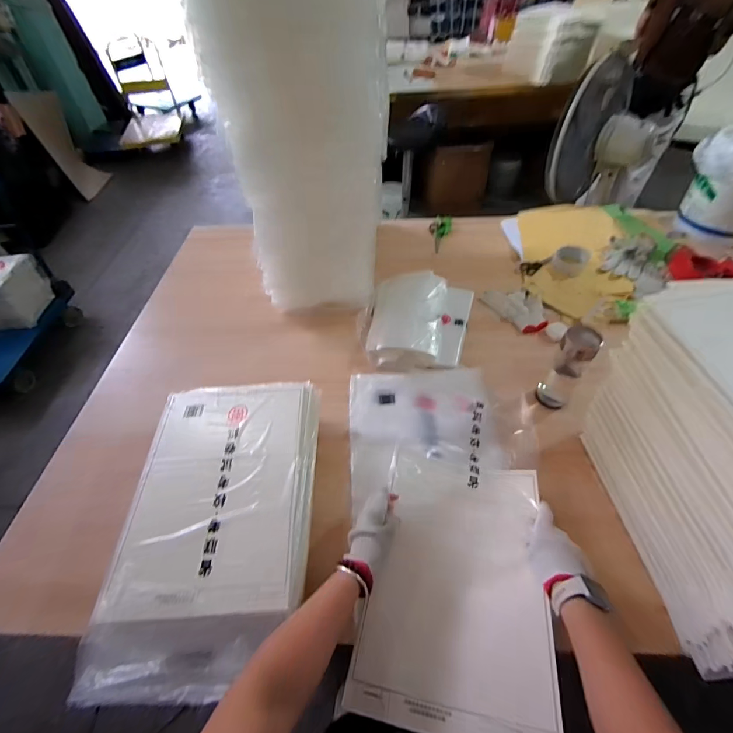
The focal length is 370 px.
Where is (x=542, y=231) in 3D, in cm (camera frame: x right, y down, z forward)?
(61.9, -47.5, 130.5)

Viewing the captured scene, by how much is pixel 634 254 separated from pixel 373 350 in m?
0.80

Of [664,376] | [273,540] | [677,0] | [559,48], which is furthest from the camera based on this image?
[559,48]

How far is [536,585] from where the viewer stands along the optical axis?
514 millimetres

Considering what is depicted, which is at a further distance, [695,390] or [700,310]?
[700,310]

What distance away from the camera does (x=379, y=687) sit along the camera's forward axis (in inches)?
19.18

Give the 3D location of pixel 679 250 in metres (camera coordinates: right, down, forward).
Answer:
(0.863, -0.320, 1.025)

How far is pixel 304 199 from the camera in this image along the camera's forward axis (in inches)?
30.80

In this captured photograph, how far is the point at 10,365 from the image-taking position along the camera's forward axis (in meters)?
2.03

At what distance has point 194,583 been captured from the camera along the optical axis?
1.721 ft

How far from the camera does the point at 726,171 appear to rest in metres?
0.97

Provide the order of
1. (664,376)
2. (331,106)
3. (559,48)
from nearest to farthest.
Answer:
(664,376)
(331,106)
(559,48)

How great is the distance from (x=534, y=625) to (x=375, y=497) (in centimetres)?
26.8

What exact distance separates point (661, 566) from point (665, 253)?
2.870ft

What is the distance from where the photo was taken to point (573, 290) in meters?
1.00

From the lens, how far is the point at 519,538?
1.864ft

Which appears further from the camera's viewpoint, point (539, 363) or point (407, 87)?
point (407, 87)

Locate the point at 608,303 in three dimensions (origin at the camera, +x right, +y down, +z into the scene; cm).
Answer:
(63.5, -16.6, 97.1)

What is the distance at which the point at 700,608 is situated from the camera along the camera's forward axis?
0.47 metres

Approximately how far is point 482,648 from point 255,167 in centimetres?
87.6

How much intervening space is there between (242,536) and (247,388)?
0.961ft

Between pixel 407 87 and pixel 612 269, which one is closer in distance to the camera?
pixel 612 269

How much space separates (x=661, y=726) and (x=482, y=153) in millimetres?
2746
